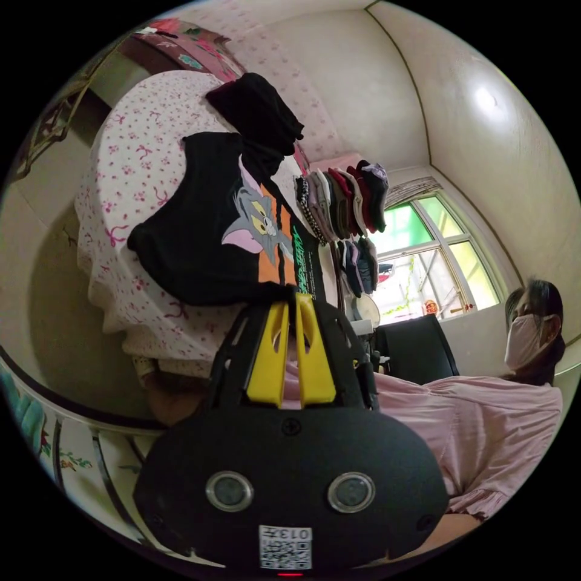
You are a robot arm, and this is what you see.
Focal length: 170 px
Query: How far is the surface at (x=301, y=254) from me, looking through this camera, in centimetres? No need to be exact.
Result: 60 centimetres
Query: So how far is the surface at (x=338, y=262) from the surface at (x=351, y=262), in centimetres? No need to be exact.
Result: 11 centimetres
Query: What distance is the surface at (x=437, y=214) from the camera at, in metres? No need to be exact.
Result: 1.91 metres
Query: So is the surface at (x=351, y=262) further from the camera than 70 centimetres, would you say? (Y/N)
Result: Y
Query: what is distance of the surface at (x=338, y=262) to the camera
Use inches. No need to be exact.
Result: 46 inches
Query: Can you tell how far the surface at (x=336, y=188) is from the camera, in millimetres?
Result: 717 millimetres
